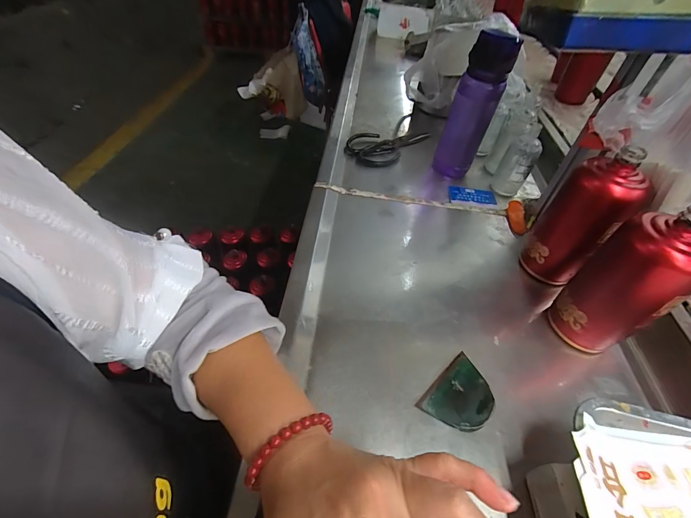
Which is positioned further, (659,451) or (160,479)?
(659,451)

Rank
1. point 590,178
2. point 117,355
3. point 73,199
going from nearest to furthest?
point 73,199, point 117,355, point 590,178

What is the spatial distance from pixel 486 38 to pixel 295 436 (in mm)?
568

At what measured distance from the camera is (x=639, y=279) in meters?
0.333

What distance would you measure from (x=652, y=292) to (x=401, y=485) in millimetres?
321

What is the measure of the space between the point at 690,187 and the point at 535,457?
0.308m

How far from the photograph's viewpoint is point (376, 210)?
551mm

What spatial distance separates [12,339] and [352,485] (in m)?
0.178

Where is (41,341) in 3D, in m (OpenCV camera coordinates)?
(-0.156, 0.043, 0.172)

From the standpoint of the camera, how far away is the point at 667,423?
290 mm

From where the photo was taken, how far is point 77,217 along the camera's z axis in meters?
0.196

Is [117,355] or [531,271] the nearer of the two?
[117,355]

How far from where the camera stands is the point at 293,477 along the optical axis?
0.630 feet

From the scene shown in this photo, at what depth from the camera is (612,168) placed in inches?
14.93

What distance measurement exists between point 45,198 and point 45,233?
0.020m

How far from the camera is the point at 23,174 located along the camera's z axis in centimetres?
17.5

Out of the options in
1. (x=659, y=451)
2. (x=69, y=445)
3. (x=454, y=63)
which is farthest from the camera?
(x=454, y=63)

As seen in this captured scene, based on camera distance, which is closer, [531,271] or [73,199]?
[73,199]

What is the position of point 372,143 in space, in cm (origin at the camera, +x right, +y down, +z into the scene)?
(5.6, -23.8, 68.9)

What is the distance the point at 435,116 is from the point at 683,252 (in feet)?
2.063

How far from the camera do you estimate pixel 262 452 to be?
0.213 metres

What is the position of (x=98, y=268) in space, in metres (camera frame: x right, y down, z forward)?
(-0.156, 0.006, 0.211)

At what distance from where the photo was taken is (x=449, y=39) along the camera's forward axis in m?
0.664
